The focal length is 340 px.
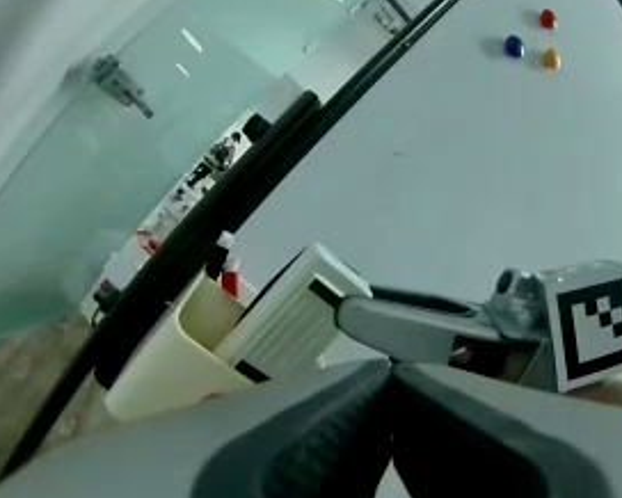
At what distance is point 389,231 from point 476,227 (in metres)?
0.10

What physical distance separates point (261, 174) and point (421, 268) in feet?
0.60

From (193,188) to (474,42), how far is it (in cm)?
176.9

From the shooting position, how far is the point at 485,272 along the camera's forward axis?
1.172ft

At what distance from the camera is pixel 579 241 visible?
1.251 ft

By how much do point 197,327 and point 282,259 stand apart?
0.10 metres

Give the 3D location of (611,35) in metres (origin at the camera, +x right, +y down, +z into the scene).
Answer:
(0.467, -0.333, 0.346)

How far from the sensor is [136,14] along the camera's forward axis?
67.5cm

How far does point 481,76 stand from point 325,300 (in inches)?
11.89

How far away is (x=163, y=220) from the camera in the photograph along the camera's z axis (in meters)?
1.78

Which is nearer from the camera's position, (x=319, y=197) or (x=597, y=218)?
(x=319, y=197)

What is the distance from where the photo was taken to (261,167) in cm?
29.1

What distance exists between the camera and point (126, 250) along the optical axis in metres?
1.77

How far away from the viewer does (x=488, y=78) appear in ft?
1.05

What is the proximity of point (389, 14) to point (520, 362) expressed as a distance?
221.8 cm

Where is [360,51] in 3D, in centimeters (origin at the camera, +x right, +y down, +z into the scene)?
(26.9, -123.5, 192.3)

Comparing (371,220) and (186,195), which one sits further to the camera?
(186,195)

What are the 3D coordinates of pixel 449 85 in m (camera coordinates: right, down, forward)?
(0.142, -0.172, 0.316)

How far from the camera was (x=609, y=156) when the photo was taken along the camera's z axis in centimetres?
37.4

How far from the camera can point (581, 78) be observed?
345 mm

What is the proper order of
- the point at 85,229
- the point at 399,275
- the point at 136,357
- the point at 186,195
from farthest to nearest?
the point at 186,195, the point at 85,229, the point at 399,275, the point at 136,357

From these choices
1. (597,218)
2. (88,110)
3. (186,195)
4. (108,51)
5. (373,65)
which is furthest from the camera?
(186,195)
